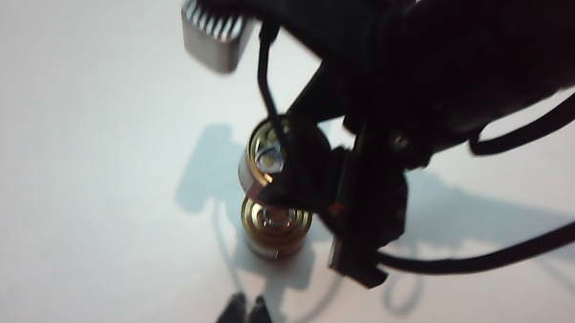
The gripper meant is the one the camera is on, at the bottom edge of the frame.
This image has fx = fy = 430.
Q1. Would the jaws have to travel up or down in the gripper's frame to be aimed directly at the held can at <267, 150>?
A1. In the gripper's own frame, pointing straight at the held can at <267, 150> requires the gripper to move down.

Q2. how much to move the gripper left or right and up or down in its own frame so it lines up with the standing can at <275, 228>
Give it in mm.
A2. The gripper should go 3 millimetres left and 120 millimetres down.

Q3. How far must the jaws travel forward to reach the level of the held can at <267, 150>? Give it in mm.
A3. Roughly 159 millimetres.

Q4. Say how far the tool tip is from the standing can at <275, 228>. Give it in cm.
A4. Distance is 20.5 centimetres.

